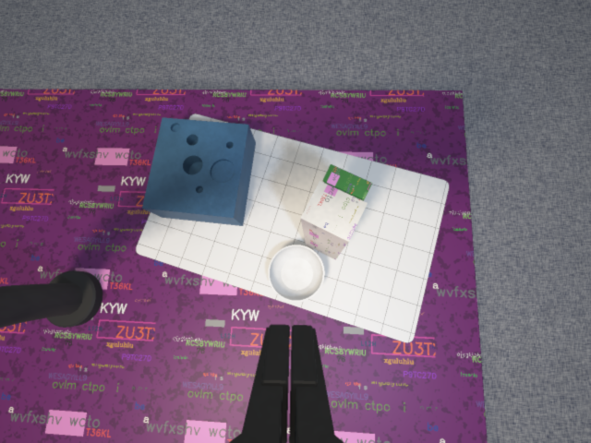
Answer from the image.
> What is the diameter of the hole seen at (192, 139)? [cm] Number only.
1.9
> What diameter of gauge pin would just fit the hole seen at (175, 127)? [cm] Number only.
1.6
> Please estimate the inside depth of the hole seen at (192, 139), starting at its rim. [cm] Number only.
2.2
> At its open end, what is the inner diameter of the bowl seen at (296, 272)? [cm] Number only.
8.3
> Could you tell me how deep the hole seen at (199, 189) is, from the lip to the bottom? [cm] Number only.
0.9
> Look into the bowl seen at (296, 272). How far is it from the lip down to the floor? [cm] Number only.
2.5
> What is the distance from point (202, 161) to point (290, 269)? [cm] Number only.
22.1
